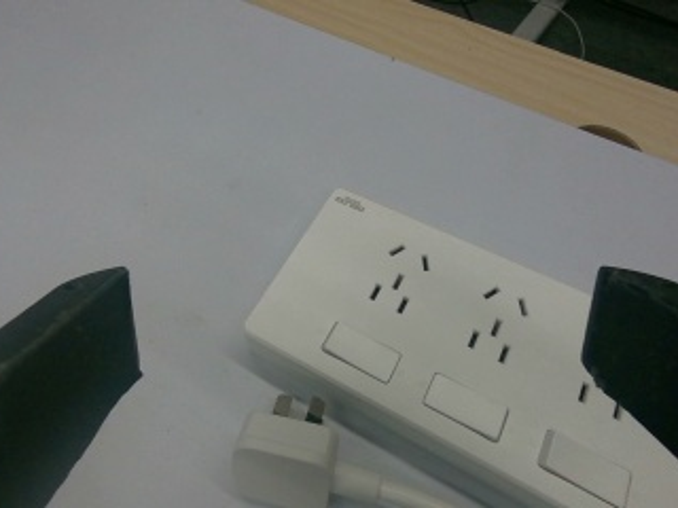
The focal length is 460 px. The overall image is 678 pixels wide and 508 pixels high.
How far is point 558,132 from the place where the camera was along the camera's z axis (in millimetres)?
285

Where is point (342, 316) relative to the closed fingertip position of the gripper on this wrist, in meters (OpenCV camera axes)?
(-0.002, 0.020, 0.081)

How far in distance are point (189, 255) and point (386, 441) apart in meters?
0.131

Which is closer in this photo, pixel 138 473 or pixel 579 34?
pixel 138 473

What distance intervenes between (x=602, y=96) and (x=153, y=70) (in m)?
0.320

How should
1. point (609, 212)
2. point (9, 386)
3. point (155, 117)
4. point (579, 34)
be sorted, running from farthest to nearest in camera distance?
point (579, 34)
point (155, 117)
point (609, 212)
point (9, 386)

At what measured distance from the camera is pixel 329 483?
0.161 m

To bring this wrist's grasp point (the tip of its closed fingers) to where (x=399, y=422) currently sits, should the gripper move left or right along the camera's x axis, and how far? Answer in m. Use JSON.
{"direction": "right", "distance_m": 0.020}

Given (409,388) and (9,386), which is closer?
(9,386)

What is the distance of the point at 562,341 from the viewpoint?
0.625 ft

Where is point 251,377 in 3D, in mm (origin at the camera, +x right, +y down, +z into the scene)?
(-39, 55, 204)

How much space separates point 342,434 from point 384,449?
0.018 m

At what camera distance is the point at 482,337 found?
0.191 metres

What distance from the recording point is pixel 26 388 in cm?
5.9

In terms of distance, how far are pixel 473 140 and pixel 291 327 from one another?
167 mm

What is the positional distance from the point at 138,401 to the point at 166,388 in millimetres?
12

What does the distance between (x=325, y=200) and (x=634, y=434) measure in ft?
0.563

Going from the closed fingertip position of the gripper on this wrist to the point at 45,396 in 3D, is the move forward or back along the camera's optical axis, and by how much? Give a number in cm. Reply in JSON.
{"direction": "back", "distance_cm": 5.0}

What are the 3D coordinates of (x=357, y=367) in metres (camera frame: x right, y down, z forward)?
(0.007, 0.045, 0.183)

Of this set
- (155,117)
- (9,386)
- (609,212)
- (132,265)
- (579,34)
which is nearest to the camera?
(9,386)

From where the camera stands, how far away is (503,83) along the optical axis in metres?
0.348

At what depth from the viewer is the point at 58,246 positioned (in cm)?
23.6

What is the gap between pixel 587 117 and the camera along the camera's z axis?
329 millimetres

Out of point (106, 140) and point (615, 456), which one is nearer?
point (615, 456)

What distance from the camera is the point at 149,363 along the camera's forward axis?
8.07 inches

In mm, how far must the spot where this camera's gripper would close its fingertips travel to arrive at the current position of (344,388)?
81

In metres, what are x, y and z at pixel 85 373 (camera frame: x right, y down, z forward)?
(-0.040, 0.019, 0.071)
